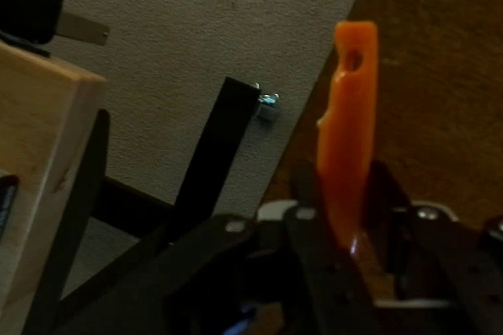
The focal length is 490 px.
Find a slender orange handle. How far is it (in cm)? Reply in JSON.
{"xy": [346, 124], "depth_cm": 15.2}
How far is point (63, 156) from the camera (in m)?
0.22
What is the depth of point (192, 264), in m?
0.10
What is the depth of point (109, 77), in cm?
99.1
